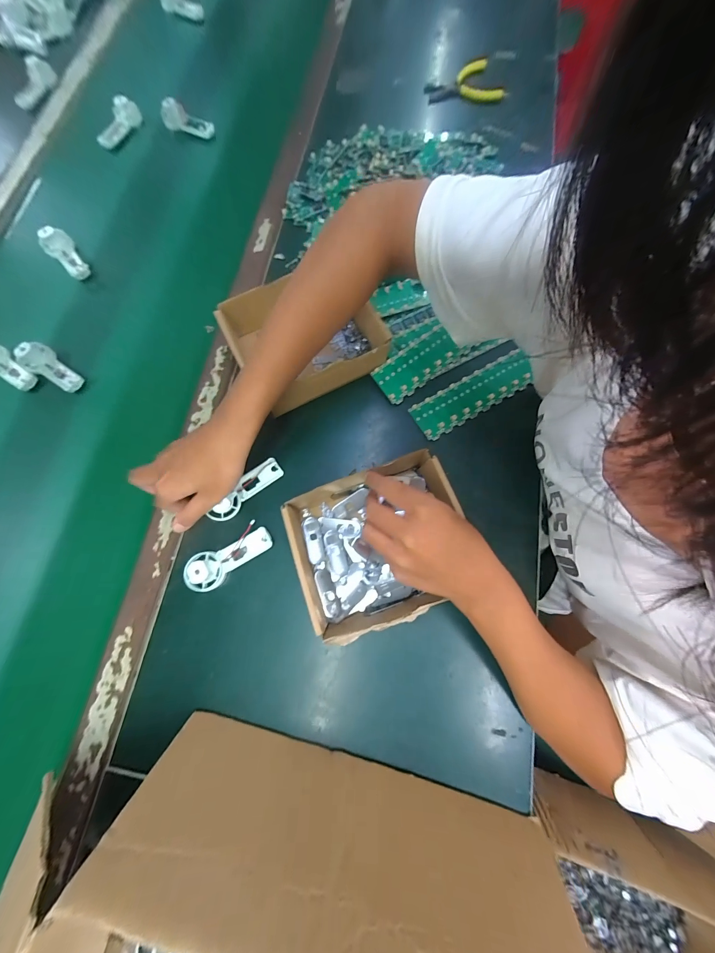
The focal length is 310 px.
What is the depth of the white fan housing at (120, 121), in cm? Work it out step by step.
Edge pixels: (128, 98), (107, 150)
Actual size across the view: about 9.5 cm
Size in the image = sqrt((128 - 107)^2 + (150 - 98)^2) = 56 px
Distance = focal length * actual size / size in the image = 310 * 9.5 / 56 = 52.6 cm
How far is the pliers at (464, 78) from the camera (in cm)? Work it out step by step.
Edge pixels: (423, 91), (506, 91)
Actual size across the view: about 14.2 cm
Size in the image = 506 - 423 = 83 px
Distance = focal length * actual size / size in the image = 310 * 14.2 / 83 = 53.0 cm
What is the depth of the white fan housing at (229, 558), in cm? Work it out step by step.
Edge pixels: (183, 581), (272, 543)
Actual size across the view: about 10.3 cm
Size in the image = sqrt((272 - 183)^2 + (581 - 543)^2) = 97 px
Distance = focal length * actual size / size in the image = 310 * 10.3 / 97 = 32.9 cm
